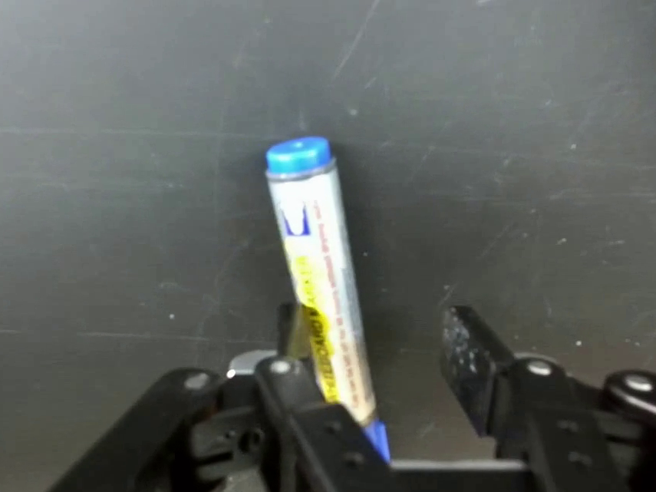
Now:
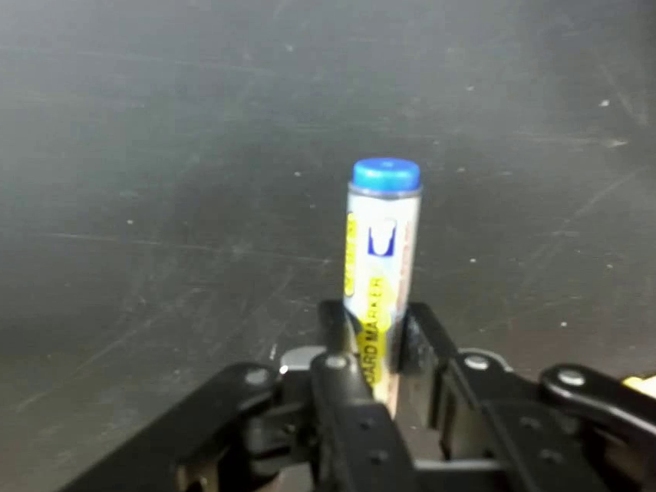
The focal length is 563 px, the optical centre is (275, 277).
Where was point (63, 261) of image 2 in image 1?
[97, 362]
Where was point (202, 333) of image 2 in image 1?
hidden
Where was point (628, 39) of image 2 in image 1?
out of view
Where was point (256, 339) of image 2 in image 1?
hidden
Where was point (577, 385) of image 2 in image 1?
on the gripper
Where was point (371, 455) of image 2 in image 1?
on the gripper
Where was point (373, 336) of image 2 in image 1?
moved
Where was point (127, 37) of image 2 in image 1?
[166, 112]
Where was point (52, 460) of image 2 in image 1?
out of view
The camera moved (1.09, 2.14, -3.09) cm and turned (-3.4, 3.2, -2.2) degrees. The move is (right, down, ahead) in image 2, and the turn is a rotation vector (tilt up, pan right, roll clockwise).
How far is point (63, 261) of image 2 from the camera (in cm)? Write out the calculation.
In image 1: (97, 362)
Lens distortion: small
Without the rotation = (97, 362) rotated by (3.4, -3.2, 2.2) degrees = (61, 322)
Shift in y = 322 - 261 = 61 px
Pixels from centre = 322 - 277 = 45 px
Depth = (focal length * move down - pixels from centre * move ahead) / shift = (563 * 2.14 - 45 * (-3.09)) / 61 = (1204.82 - (-139.05)) / 61 = 1343.87 / 61 = 22.0 cm
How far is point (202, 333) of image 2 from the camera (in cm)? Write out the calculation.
In image 1: hidden, so can't triangulate
Depth by eye ≈ 23.9 cm
